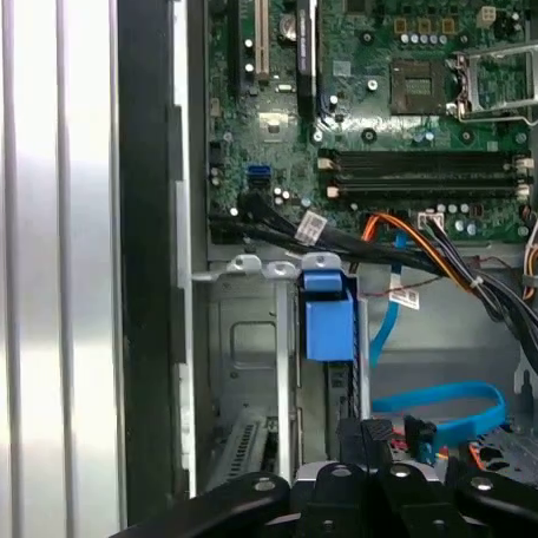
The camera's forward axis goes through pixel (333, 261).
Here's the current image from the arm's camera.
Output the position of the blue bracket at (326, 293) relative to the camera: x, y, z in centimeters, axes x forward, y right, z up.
[21.1, -0.3, -1.4]
